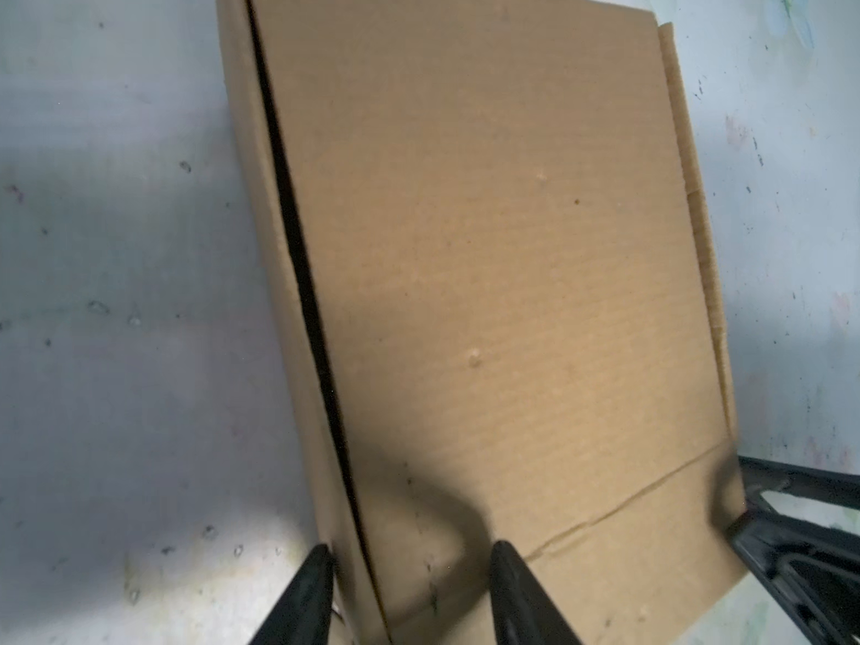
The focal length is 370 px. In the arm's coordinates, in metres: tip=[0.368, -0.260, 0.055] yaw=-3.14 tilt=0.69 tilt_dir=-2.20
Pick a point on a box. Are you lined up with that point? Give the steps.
Box: at (465, 140)
Where the gripper would land if lowered vertically: (405, 561)
Error right in the picture ≈ 0.013 m
Error up in the picture ≈ 0.103 m
Picture right, in the arm's axes = (cos(yaw), sin(yaw)) = (cos(-3.14), sin(-3.14)) = (-1.000, -0.002)
Picture up, in the arm's axes = (-sin(yaw), cos(yaw)) = (0.002, -1.000)
Move = error right * picture right + error up * picture up = 0.013 * (-1.000, -0.002) + 0.103 * (0.002, -1.000) = (-0.013, -0.103) m
Goal = tip + move = (0.368, -0.260) + (-0.013, -0.103) = (0.355, -0.363) m
Length of the move = sqrt((-0.013)^2 + (-0.103)^2) = 0.104 m
Lined up (within 0.02 m)? 0.104 >= 0.02, so no
